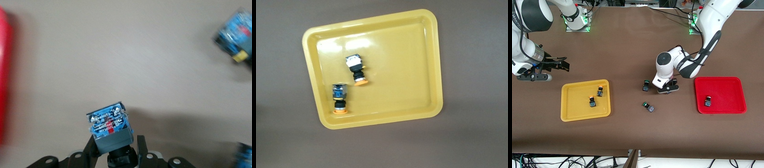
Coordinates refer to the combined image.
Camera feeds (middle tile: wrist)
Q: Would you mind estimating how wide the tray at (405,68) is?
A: I'd put it at 33.5 centimeters.
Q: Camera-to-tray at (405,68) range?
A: Looks like 46.9 centimeters.
